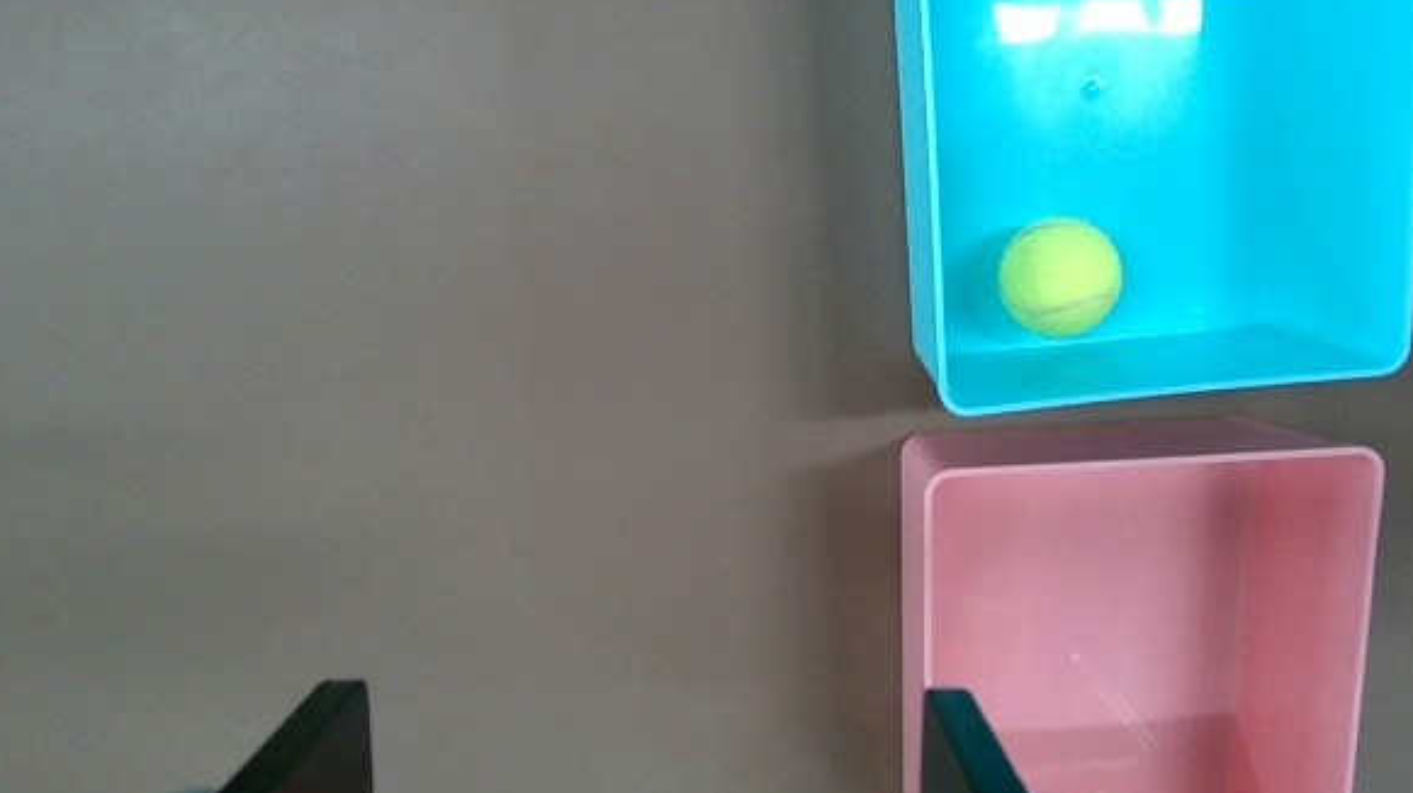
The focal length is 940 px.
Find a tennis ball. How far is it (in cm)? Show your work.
Position in the image: (1059, 278)
Edge pixels: (998, 278), (1122, 278)
Apparent size = 1122 − 998 = 124 px
Real size ≈ 6.5 cm
Distance from the camera = focal length × real size ÷ apparent size = 940 × 6.5 ÷ 124 = 49.3 cm
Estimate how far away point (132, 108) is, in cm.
53.3
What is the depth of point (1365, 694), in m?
0.618
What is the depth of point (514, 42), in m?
0.531
